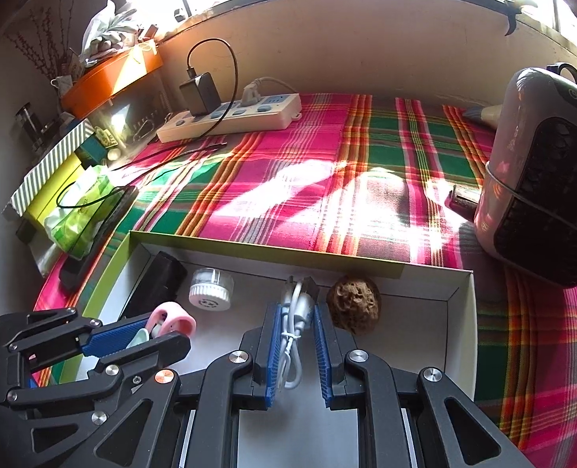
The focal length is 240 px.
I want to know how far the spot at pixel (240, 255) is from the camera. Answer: 0.143 metres from the camera.
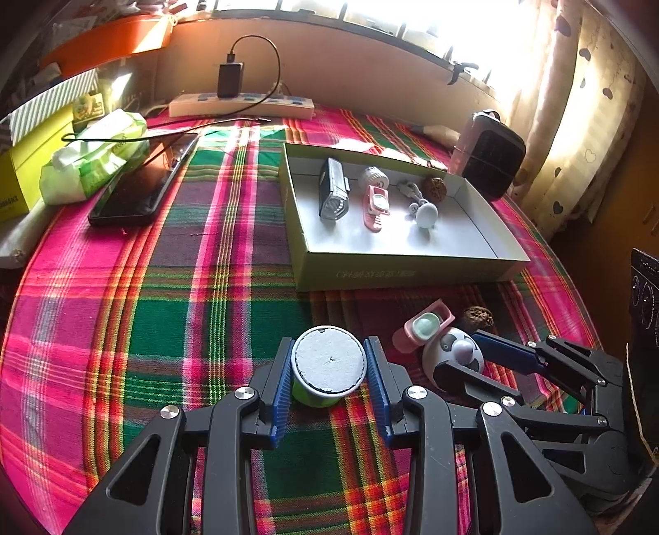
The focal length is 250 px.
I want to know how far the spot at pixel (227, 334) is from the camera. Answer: 0.131 metres from the camera.
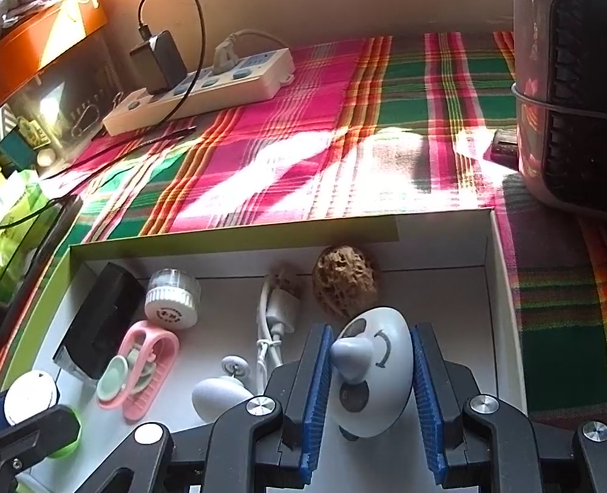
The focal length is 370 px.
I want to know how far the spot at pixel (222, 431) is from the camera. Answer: 0.073 metres from the camera.
